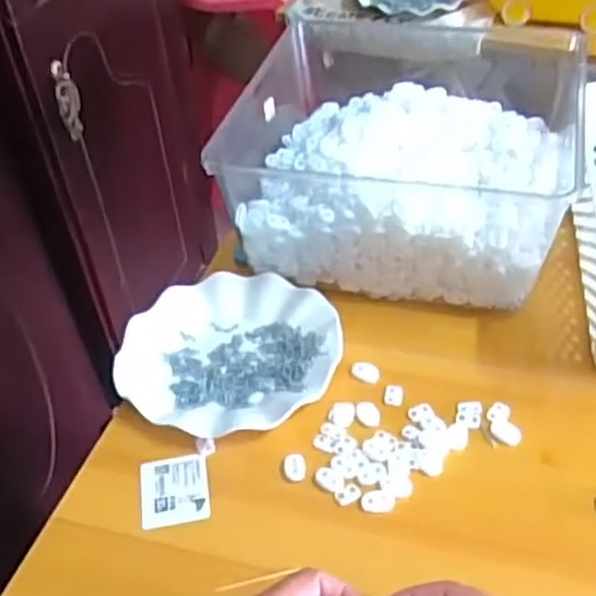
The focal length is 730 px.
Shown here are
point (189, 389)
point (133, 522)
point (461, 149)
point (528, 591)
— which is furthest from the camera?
point (461, 149)

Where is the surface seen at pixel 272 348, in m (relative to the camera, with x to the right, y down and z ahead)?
(-0.022, 0.045, 0.630)

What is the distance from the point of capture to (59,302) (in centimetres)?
97.0

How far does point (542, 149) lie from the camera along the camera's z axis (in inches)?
27.04

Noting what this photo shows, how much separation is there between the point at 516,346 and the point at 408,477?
0.176 metres

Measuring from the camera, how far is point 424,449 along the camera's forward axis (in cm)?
54.3

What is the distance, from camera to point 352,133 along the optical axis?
681 millimetres

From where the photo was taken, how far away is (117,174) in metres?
1.019

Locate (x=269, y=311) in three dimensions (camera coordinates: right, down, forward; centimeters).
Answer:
(-2.6, 1.4, 66.9)

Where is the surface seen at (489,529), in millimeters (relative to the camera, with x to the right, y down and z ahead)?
(133, 160, 491)

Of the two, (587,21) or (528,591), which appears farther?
(587,21)

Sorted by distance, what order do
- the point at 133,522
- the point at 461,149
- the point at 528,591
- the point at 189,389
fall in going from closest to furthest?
the point at 528,591 < the point at 133,522 < the point at 189,389 < the point at 461,149

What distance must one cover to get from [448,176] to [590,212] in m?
0.201

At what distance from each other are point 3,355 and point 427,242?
570mm

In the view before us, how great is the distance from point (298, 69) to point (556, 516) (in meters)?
0.541

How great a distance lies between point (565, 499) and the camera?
1.673ft

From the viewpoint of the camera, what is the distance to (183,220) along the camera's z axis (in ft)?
3.959

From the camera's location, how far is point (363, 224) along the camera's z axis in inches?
24.18

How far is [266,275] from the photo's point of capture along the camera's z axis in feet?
2.251

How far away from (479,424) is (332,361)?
0.127 metres

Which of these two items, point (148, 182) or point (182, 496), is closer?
point (182, 496)

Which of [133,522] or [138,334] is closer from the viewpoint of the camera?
[133,522]

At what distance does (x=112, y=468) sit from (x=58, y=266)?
462 mm
